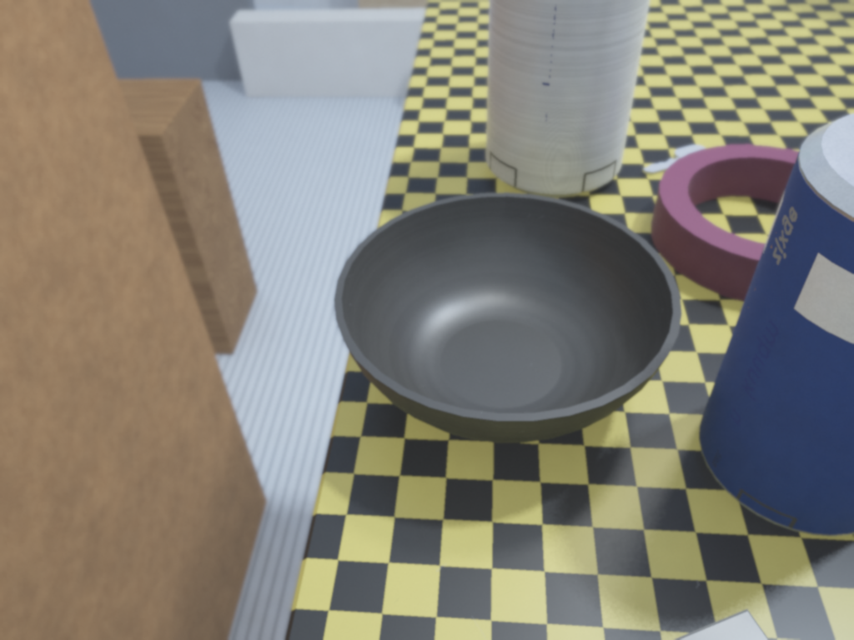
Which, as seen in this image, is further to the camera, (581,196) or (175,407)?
(175,407)

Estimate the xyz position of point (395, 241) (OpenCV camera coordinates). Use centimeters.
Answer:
(-1.3, -3.4, 29.6)

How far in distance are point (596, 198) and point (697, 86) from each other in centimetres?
16.0

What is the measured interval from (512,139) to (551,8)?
0.07 m

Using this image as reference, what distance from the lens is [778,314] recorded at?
192 mm

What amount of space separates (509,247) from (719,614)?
0.17m

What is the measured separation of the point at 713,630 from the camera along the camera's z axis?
172mm

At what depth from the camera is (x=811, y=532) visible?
226 millimetres

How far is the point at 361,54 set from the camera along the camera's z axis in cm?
242.4

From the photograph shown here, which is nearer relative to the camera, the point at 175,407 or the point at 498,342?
the point at 498,342

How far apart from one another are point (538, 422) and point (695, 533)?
2.77 inches

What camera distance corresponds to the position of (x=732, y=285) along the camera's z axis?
31.2cm

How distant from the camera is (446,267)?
311mm

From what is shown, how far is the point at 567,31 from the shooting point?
31.4 centimetres

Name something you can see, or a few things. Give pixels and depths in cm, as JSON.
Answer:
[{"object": "bowl", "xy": [507, 315], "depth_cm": 30.8}]

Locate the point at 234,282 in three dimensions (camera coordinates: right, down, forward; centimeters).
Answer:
(-43.8, -8.7, 158.6)

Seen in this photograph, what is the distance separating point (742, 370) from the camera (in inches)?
8.45

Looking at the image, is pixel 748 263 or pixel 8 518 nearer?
pixel 748 263
